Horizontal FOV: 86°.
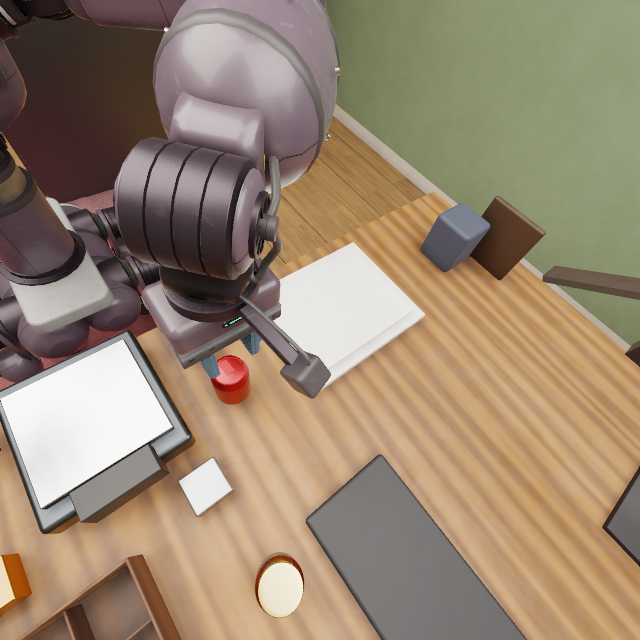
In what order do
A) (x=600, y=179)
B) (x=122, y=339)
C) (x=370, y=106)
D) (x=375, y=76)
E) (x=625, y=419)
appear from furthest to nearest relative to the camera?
(x=370, y=106), (x=375, y=76), (x=600, y=179), (x=625, y=419), (x=122, y=339)

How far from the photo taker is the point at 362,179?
2210 mm

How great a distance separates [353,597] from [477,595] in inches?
6.97

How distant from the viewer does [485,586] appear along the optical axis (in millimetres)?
496

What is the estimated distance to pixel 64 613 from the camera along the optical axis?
398mm

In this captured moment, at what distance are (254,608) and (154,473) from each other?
0.747 feet

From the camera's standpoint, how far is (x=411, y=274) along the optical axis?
80.5cm

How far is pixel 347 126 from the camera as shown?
97.73 inches

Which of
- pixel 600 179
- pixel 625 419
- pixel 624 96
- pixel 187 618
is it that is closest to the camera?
pixel 187 618

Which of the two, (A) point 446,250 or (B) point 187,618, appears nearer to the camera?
(B) point 187,618

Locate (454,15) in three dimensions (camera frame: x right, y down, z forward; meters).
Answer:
(0.633, -1.434, 1.614)

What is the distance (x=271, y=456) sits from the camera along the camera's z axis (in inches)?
22.05

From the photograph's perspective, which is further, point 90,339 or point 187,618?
point 90,339

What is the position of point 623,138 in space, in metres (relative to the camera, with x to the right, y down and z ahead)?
(1.200, -0.718, 1.355)

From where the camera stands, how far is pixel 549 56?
1.414 metres

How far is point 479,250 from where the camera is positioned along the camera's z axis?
0.832 m

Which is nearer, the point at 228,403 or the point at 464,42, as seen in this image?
the point at 228,403

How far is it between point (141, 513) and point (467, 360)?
632 mm

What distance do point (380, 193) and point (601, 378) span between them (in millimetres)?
1719

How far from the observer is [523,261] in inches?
75.58

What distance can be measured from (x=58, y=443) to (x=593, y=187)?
2.016 meters

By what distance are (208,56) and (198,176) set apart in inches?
3.18

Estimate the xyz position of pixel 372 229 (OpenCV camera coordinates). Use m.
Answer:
(0.132, -0.228, 0.864)
